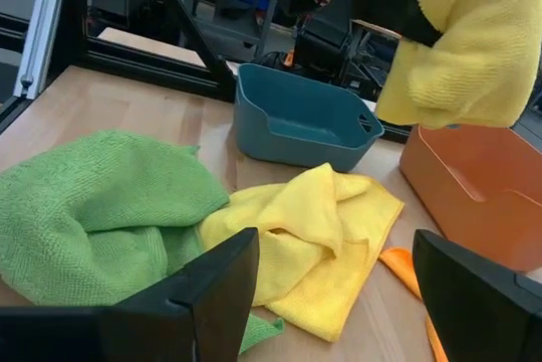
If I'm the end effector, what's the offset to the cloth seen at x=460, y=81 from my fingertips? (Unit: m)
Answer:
right by 0.085 meters, up by 0.043 meters, forward by 0.116 meters
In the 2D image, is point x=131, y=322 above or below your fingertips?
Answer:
below
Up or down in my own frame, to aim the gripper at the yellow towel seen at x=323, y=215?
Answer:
down
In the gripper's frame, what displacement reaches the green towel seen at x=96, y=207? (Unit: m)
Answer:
left by 0.155 meters, down by 0.039 meters, forward by 0.106 meters
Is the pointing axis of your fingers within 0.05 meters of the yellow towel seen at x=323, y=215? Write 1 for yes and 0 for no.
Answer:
0
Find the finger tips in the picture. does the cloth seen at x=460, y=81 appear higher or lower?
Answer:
higher
